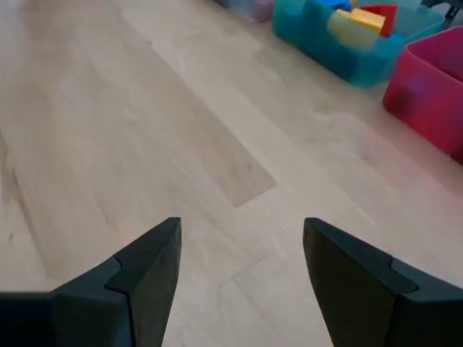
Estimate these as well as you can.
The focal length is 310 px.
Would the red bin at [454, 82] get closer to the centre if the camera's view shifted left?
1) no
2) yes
1
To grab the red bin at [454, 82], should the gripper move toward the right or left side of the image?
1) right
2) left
1
